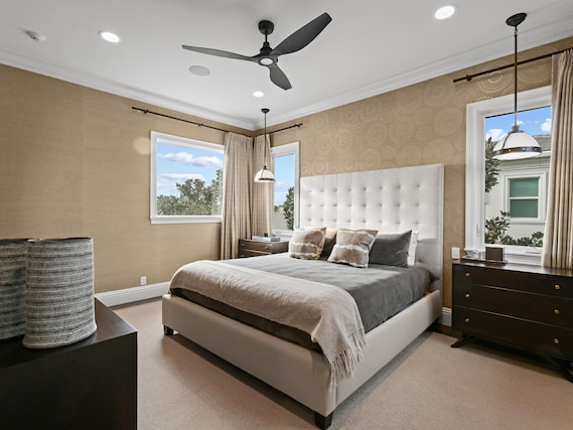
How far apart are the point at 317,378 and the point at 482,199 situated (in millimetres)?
2542

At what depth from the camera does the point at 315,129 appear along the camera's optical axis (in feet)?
15.0

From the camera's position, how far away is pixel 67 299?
2.81ft

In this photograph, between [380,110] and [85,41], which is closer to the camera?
[85,41]

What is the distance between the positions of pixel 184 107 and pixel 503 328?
4.71 meters

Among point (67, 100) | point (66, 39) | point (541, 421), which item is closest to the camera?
point (541, 421)

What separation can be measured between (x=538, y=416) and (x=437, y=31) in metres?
3.02

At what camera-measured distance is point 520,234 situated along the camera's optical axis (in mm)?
2900

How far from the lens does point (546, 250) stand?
8.39 ft

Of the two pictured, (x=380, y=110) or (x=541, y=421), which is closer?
(x=541, y=421)

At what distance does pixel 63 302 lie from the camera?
33.5 inches

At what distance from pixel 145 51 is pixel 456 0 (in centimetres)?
284

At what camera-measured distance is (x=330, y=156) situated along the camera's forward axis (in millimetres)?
4369

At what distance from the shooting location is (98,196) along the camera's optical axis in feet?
12.3

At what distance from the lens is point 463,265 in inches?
106

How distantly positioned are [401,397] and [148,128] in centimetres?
425

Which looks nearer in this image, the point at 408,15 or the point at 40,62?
the point at 408,15

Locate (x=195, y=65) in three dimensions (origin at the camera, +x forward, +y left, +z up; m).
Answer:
(3.35, 1.01, 1.66)

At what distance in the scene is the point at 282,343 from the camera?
1929 millimetres

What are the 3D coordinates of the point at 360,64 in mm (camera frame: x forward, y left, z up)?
(3294, -816, 1662)

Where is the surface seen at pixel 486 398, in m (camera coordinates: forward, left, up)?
(1.99, -1.35, -1.23)

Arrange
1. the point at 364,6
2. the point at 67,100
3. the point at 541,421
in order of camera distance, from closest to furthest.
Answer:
1. the point at 541,421
2. the point at 364,6
3. the point at 67,100

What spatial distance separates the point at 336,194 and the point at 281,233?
4.65ft
